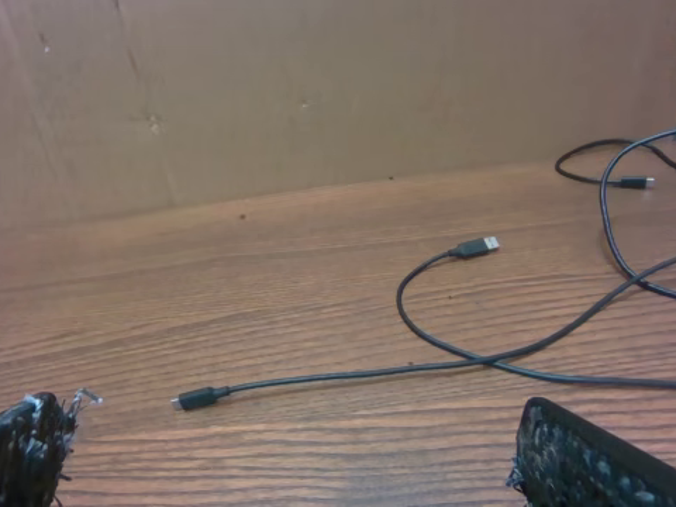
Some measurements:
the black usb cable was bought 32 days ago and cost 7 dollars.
- Pixel (x=266, y=104) and pixel (x=237, y=326): which is further from the camera?
- Pixel (x=266, y=104)
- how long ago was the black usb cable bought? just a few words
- 32 days ago
- What distance is the black plug located at (x=197, y=399) from the camera at? Give it in meters.
- 0.31 metres
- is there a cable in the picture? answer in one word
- yes
- Which one is closer up, pixel (x=427, y=275) or pixel (x=599, y=161)?
- Pixel (x=427, y=275)
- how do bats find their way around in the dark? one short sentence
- most bats make high-pitched sounds and listen for the echoes.
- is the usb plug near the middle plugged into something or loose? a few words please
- loose, not plugged in
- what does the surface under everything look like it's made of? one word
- wood
